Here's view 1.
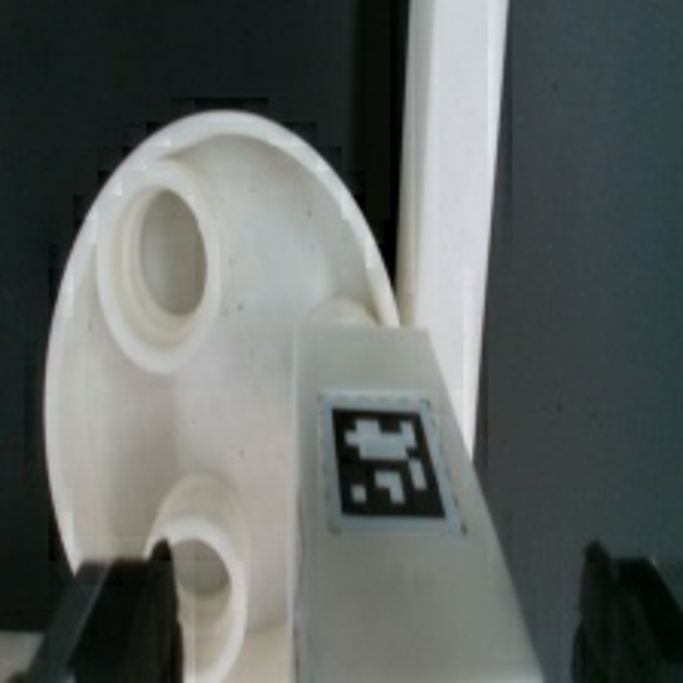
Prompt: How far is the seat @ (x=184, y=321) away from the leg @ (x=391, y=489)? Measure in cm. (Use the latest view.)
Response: 8.1

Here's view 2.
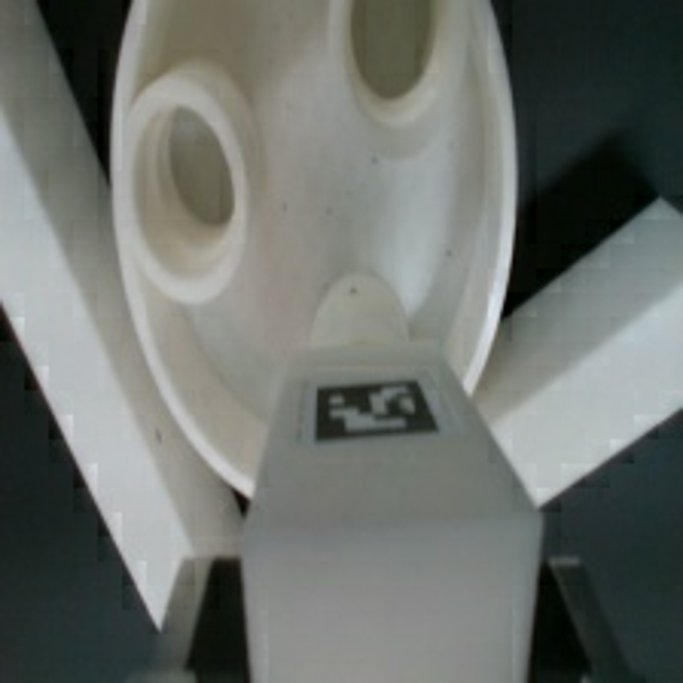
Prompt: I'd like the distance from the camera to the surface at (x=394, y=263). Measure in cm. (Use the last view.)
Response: 14.6

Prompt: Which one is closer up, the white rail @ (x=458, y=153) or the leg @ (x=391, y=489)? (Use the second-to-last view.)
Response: leg

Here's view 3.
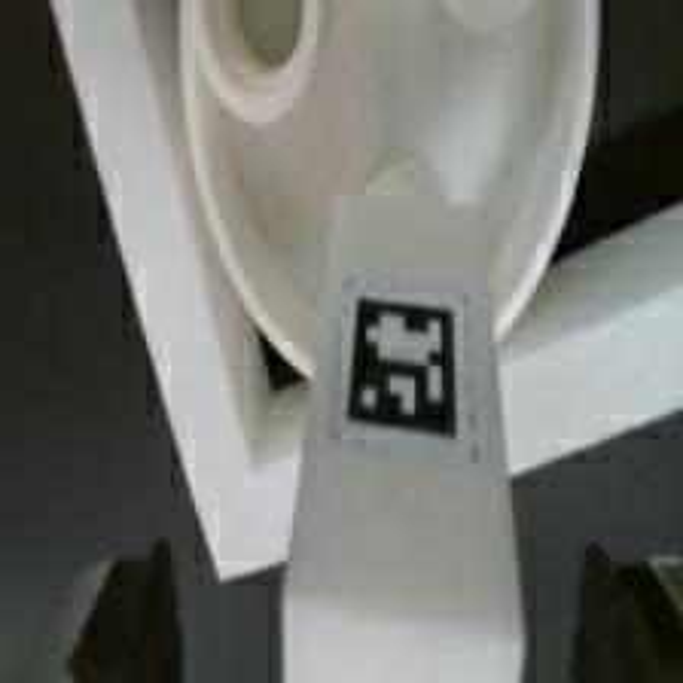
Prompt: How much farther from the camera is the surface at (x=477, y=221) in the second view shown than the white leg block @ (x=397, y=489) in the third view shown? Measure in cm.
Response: 5.4

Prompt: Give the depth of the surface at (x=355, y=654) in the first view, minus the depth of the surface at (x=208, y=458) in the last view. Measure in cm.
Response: -7.8

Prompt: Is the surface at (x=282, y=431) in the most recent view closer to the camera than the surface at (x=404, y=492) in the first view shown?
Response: No.

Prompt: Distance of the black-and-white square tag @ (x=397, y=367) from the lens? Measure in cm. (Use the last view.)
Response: 9.3

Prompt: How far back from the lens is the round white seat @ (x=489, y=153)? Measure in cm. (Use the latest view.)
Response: 14.0

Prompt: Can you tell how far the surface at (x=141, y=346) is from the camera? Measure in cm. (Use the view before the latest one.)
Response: 13.2

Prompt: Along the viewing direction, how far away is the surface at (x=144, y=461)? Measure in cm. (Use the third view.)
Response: 18.7

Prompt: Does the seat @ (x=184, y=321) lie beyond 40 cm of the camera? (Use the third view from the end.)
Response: No.

